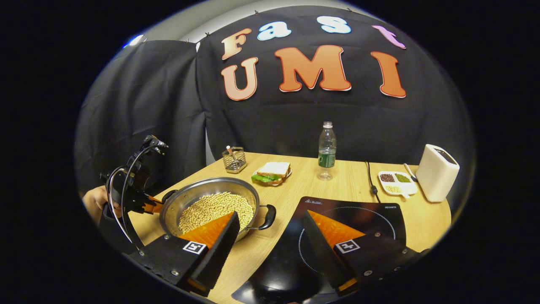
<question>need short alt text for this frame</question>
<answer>Gripper over a tabletop cooking setup</answer>
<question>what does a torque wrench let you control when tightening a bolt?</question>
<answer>The tightening torque</answer>
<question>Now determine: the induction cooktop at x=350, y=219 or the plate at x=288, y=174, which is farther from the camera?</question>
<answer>plate</answer>
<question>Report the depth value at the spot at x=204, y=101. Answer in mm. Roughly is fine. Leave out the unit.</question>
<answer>776</answer>
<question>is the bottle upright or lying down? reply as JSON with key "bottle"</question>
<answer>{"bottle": "upright"}</answer>
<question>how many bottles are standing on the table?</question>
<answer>There is one bottle on the table.</answer>
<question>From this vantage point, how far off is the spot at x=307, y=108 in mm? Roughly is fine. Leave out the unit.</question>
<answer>638</answer>
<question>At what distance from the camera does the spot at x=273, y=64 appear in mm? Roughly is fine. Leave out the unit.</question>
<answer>574</answer>
